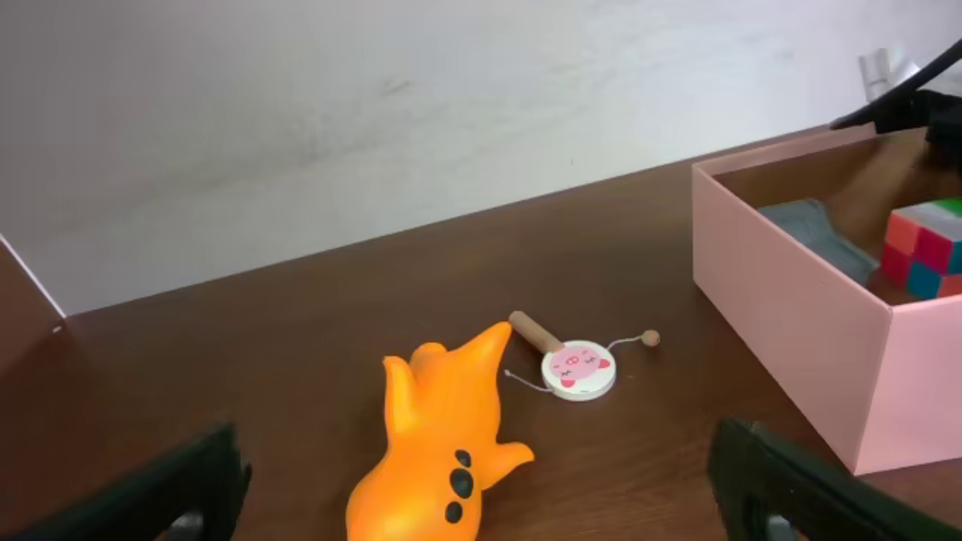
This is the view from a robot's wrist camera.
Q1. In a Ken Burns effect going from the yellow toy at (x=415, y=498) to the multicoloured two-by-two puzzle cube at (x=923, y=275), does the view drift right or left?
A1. right

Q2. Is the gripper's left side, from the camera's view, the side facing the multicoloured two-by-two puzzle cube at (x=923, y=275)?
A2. no

